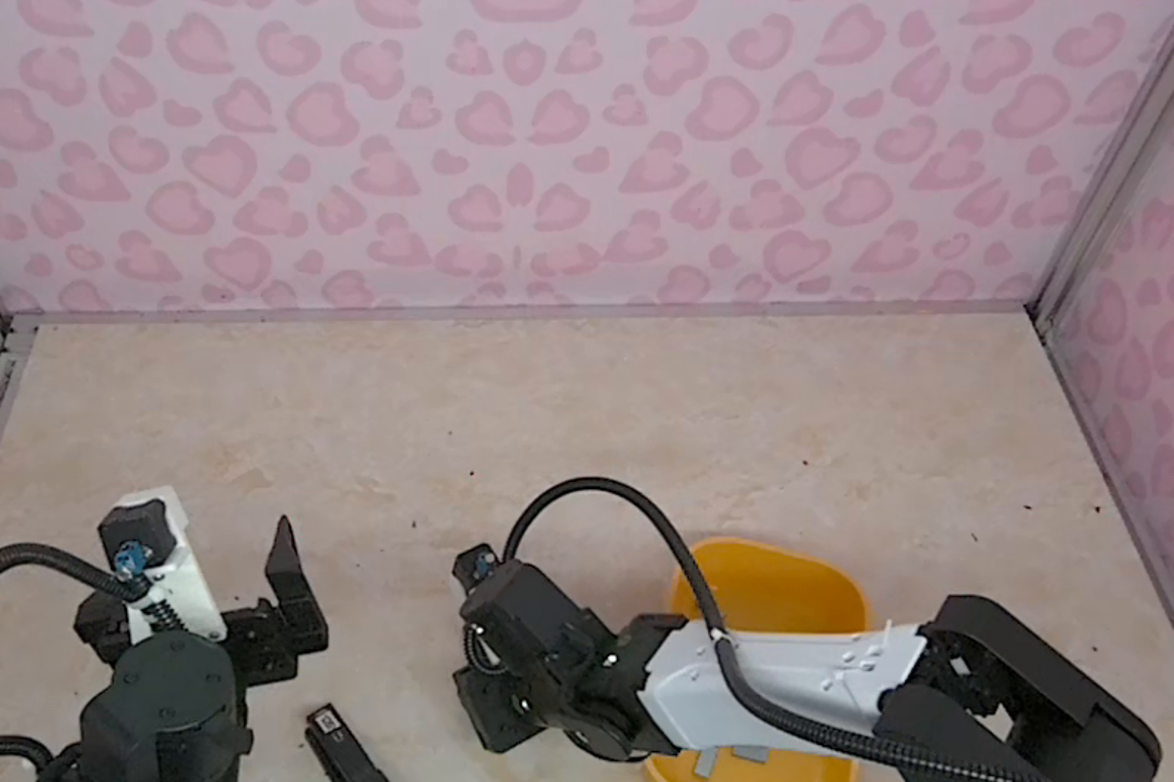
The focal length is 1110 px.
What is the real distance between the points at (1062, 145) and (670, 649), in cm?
76.7
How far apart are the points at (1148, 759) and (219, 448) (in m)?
0.84
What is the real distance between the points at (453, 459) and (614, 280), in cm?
29.2
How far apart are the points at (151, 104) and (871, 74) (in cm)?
68.8
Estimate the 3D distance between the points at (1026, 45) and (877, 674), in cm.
75.0
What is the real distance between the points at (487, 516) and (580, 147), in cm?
37.9
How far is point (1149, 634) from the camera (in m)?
0.99
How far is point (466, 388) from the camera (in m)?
1.18
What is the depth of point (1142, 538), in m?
1.10
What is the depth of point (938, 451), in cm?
111.1
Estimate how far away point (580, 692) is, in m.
0.70
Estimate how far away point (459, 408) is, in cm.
115.5
